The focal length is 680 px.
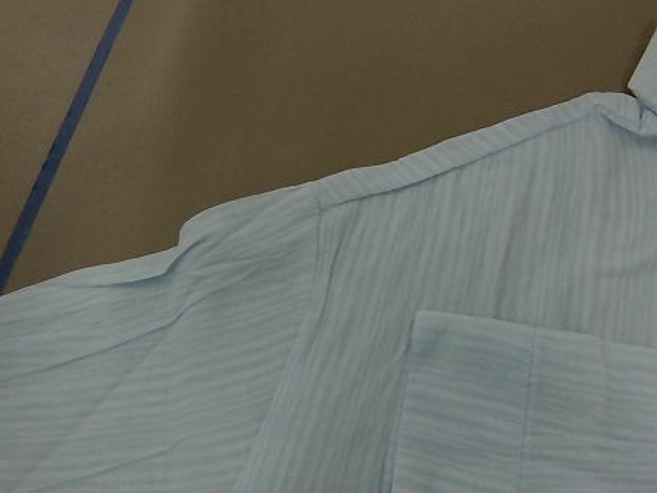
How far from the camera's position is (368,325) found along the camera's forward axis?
0.298 metres

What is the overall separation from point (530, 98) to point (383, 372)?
0.481 ft

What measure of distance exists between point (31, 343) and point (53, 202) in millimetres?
74

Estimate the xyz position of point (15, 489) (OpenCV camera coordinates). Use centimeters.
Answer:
(-13.7, 10.6, 30.4)

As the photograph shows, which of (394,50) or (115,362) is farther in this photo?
(394,50)

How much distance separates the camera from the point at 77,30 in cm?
39.7

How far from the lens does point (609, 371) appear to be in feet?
0.886

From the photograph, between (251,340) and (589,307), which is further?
(251,340)

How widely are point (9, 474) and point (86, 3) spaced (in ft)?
0.870

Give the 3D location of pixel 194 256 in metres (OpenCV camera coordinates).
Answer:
(-0.064, 0.005, 0.327)

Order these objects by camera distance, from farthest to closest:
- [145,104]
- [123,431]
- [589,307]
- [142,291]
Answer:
[145,104] > [142,291] > [123,431] > [589,307]

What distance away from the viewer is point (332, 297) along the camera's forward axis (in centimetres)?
30.5

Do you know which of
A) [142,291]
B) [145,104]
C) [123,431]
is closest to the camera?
[123,431]

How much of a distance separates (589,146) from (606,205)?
29 millimetres

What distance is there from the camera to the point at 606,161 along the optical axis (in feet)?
0.988

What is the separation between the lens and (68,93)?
380mm

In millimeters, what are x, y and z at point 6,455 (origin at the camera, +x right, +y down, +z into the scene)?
(-145, 94, 311)

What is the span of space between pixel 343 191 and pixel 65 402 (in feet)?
0.524

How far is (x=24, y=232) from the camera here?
353 mm

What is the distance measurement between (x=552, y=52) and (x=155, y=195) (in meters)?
0.208

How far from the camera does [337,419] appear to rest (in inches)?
11.21

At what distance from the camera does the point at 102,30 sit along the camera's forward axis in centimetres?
39.3

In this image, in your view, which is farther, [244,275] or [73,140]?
[73,140]
